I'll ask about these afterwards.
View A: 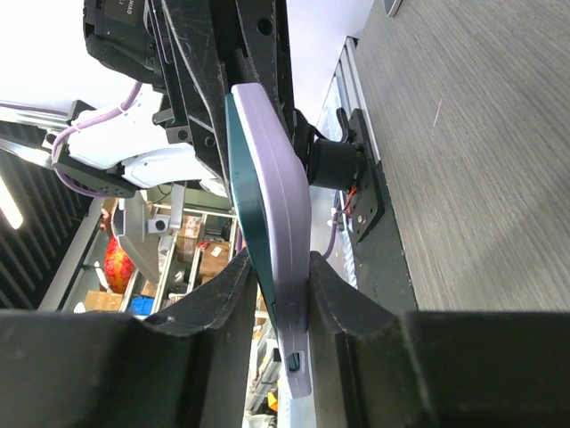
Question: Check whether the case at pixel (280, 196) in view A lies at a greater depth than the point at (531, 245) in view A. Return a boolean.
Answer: False

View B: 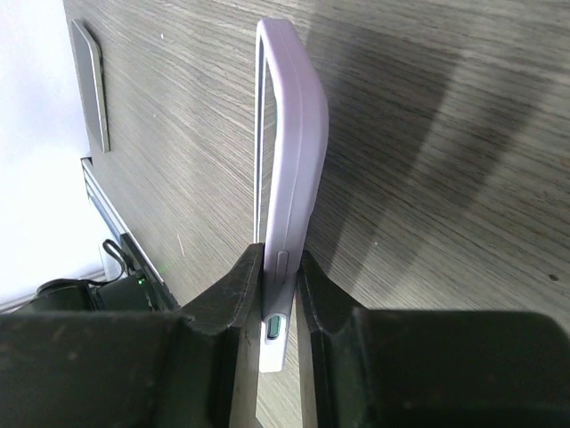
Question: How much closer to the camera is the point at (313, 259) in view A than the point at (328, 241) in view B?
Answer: 5.4 centimeters.

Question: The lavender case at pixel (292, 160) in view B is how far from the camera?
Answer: ~8.4 centimeters.

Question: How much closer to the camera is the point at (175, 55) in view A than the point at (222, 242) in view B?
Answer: 9.7 centimeters.

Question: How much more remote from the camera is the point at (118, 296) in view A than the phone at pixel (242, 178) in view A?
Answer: ~340.2 centimeters.

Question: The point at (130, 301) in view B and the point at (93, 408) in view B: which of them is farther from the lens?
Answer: The point at (130, 301) in view B.

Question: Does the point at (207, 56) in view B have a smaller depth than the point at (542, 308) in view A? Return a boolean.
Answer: False

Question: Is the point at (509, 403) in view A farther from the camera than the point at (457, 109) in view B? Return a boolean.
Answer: False

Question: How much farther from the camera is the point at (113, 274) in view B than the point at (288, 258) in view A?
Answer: 60.1 centimeters.

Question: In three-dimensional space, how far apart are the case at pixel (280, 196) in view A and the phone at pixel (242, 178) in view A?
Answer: ~1.8 centimeters.

